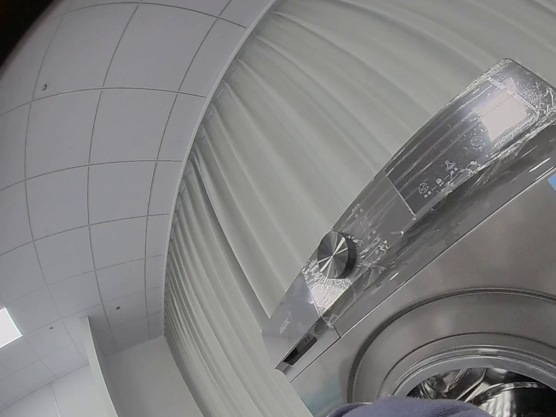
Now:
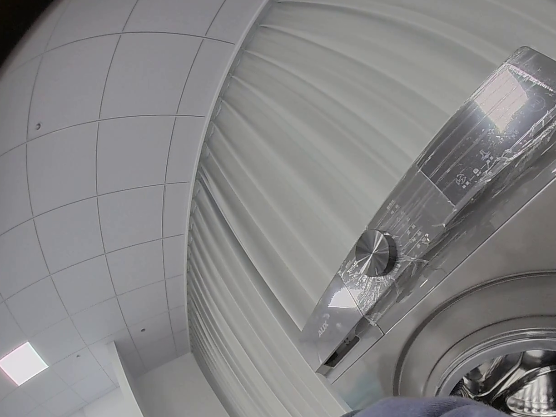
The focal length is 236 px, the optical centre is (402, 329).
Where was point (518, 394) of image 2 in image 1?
[481, 407]
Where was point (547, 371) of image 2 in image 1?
[511, 387]
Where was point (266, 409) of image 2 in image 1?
[234, 401]
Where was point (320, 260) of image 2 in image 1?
[298, 254]
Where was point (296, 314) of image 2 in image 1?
[270, 307]
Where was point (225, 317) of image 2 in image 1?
[201, 303]
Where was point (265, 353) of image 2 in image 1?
[237, 344]
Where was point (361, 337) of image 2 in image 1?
[319, 338]
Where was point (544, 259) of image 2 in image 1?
[500, 276]
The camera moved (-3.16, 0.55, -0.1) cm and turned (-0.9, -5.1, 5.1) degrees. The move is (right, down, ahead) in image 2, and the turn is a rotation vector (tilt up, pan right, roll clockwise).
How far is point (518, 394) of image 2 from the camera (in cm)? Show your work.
Same point in image 1: (481, 407)
Lens distortion: too large to triangulate
Depth ≈ 59.8 cm
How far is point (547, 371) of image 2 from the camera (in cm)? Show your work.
Same point in image 1: (511, 387)
Lens distortion: too large to triangulate
Depth ≈ 52.4 cm
